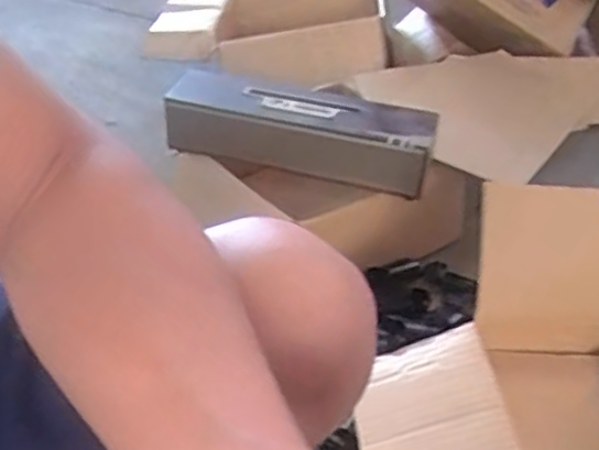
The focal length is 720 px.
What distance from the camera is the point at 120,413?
27.2 cm

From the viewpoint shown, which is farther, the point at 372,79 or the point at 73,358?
the point at 372,79

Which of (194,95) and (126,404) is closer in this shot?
(126,404)

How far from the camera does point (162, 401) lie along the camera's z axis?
25.6 centimetres

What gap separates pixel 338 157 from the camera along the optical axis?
1010 mm

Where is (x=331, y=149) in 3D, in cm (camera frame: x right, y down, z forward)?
(4.5, -10.6, 100.8)

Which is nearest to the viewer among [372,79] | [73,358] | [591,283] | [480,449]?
[73,358]

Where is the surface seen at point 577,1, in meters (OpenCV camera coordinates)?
(0.542, -0.436, 1.421)

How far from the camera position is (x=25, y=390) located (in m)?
0.365

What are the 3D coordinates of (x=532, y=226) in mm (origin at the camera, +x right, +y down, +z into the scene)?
(234, 1, 735)

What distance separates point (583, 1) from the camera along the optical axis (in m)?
1.402

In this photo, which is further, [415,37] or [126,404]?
[415,37]

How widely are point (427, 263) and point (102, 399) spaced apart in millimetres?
808

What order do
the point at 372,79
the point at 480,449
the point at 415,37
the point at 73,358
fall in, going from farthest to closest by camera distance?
1. the point at 415,37
2. the point at 372,79
3. the point at 480,449
4. the point at 73,358

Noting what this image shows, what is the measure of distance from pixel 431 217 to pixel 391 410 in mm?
376

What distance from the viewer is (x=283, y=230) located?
1.288 ft

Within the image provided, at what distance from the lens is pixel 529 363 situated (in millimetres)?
769

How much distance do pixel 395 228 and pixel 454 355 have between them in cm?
35.3

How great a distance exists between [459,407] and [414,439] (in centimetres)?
5.0

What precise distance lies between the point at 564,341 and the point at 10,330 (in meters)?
0.594

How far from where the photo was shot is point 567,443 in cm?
71.0

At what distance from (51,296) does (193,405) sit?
8.8 centimetres

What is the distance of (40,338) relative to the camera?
31.3 cm
